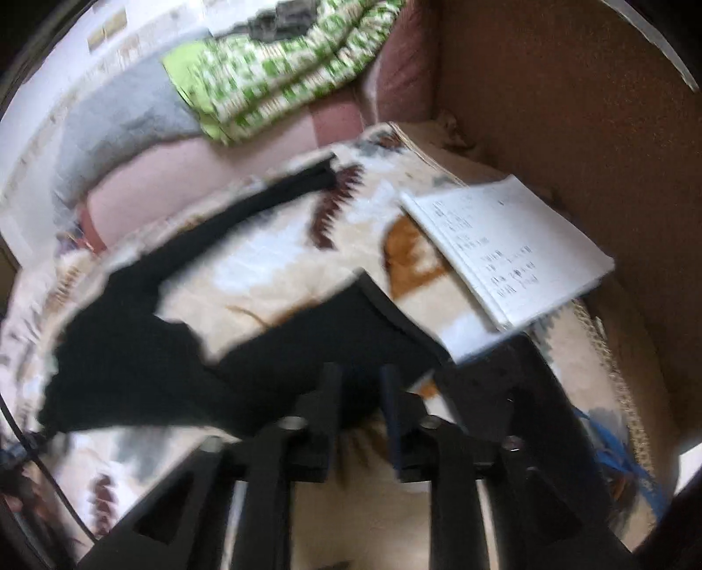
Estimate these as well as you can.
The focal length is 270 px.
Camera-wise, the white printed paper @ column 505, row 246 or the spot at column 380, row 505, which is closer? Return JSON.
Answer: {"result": "spot at column 380, row 505"}
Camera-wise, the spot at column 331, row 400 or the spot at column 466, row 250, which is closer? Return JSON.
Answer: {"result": "spot at column 331, row 400"}
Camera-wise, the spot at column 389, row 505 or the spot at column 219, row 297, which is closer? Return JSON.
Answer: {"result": "spot at column 389, row 505"}
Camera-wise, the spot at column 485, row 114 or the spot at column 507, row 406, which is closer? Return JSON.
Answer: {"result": "spot at column 507, row 406"}
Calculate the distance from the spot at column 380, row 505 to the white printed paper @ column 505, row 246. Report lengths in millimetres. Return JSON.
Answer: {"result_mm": 238}
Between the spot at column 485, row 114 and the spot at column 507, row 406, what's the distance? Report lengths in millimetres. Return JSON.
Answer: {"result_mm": 420}
